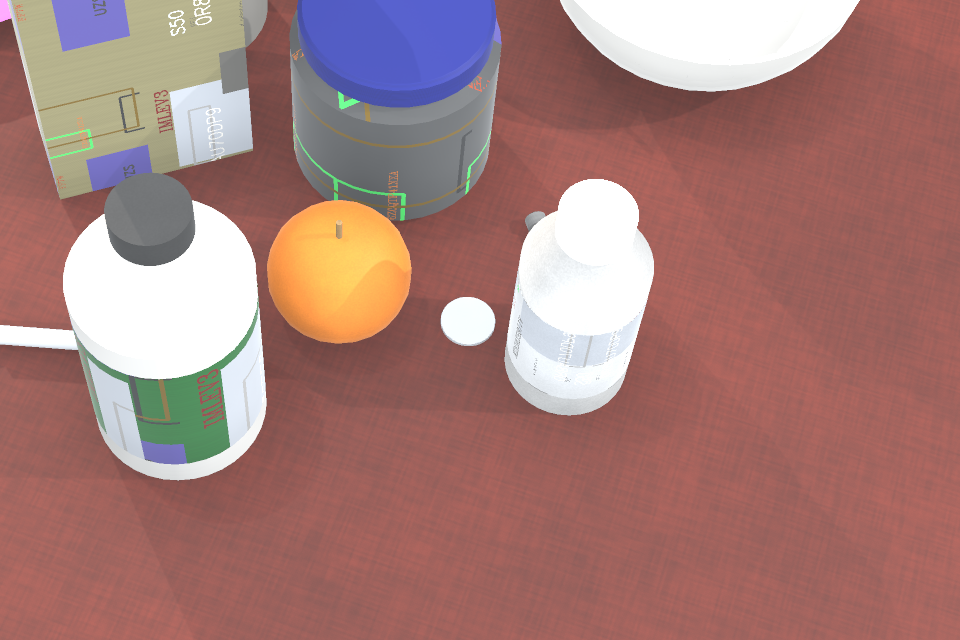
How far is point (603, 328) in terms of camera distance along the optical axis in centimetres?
68.3

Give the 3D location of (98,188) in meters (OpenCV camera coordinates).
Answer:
(-0.167, -0.058, 0.784)

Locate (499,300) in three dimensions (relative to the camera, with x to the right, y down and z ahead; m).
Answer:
(0.008, -0.008, 0.771)

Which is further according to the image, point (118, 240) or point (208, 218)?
point (208, 218)

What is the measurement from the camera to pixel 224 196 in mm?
788

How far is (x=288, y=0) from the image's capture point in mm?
846

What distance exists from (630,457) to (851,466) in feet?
0.303

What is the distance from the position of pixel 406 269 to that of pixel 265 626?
0.154 m

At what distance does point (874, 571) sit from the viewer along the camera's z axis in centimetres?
71.9

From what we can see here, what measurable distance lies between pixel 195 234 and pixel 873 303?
31.4 cm

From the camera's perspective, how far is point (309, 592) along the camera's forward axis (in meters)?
0.699

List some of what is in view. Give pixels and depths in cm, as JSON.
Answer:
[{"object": "bottle", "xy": [579, 300], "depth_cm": 67.3}]

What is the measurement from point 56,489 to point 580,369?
0.215 m

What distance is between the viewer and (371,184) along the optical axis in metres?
0.758

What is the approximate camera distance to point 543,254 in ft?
2.217

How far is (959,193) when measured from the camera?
81.5 cm

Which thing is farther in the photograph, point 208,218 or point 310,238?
point 310,238
